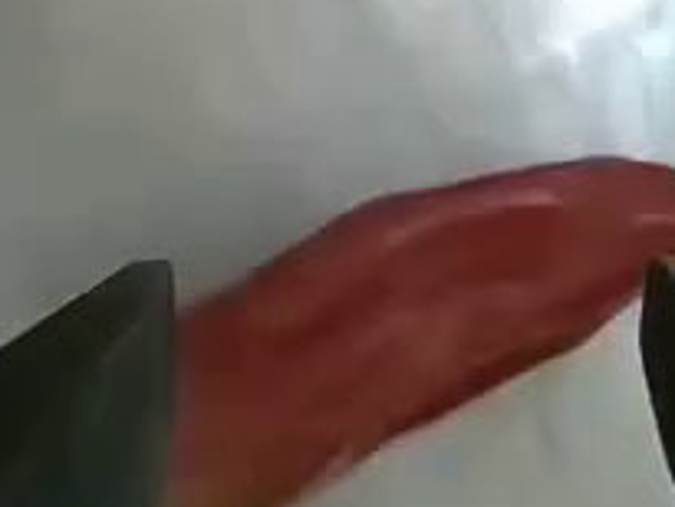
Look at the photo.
Of the long red chilli seen at column 465, row 294 and the spot at column 67, row 390, which one is farther from the camera?
(a) the long red chilli seen at column 465, row 294
(b) the spot at column 67, row 390
=> (a)
Compute the depth of the spot at column 429, row 413 in camera coordinates.
(a) 55.0 centimetres
(b) 10.1 centimetres
(c) 17.8 centimetres
(d) 31.3 centimetres
=> (c)
How far does the spot at column 432, row 153 lie from the point of view of this shot?
(a) 31.1 centimetres
(b) 19.9 centimetres
=> (b)
